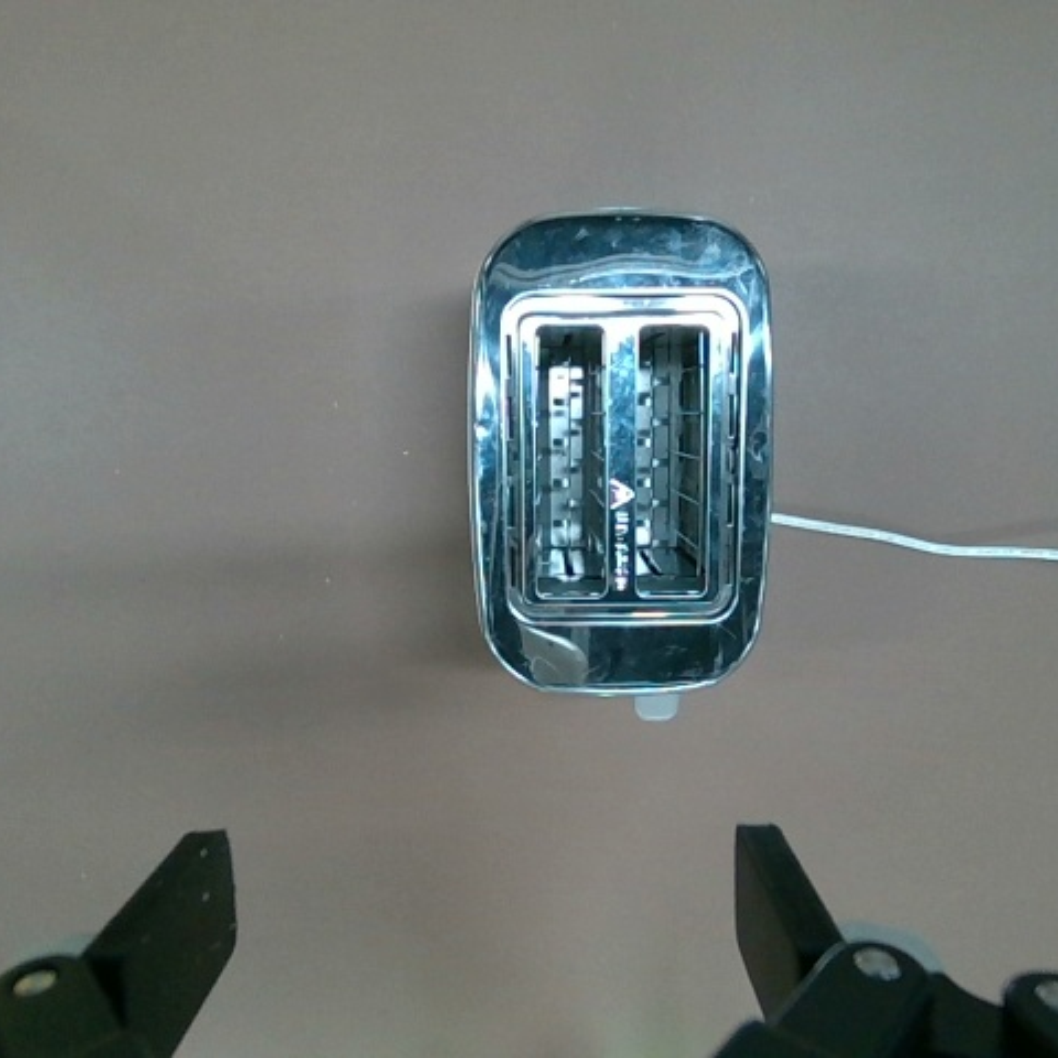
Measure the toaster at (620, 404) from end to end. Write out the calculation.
True size ≈ 24.4 cm
Edge pixels: (620, 212), (620, 693)
Size in the image = 693 - 212 = 481 px
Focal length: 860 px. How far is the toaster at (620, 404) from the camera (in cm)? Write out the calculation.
Depth = focal length × true size / size in the image = 860 × 24.4 / 481 = 43.6 cm
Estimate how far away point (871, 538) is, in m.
0.619
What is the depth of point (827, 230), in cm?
58.9
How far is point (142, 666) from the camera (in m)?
0.633
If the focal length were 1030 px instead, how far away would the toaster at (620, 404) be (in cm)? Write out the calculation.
Depth = focal length × true size / size in the image = 1030 × 24.4 / 481 = 52.2 cm
